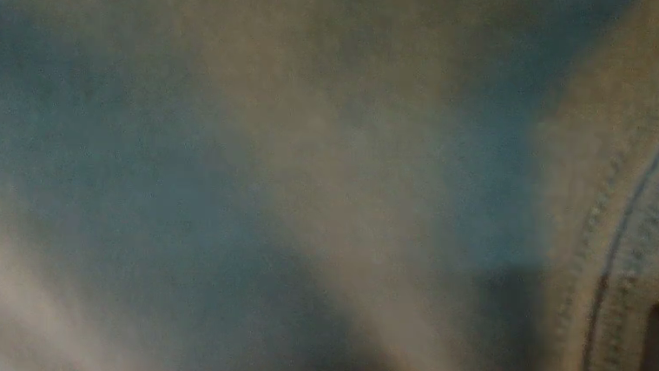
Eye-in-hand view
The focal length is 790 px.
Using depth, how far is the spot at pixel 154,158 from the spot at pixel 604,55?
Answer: approximately 8.5 centimeters
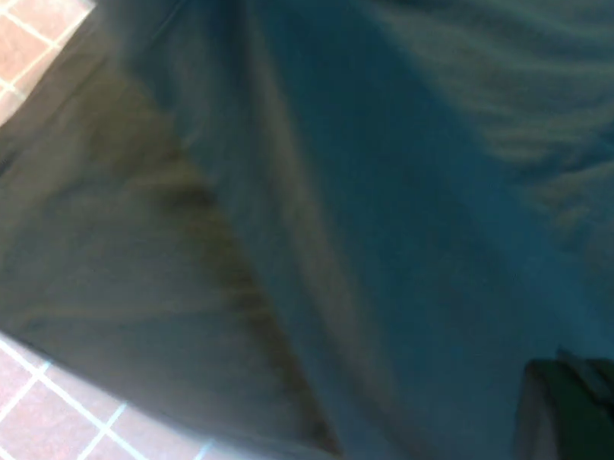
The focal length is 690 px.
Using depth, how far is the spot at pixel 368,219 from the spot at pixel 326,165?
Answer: approximately 4.1 centimeters
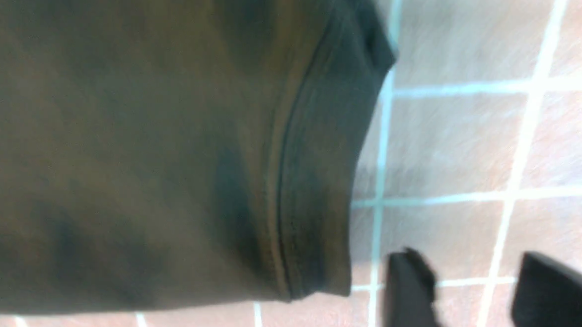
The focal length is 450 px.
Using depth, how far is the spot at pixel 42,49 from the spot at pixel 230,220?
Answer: approximately 8.1 centimeters
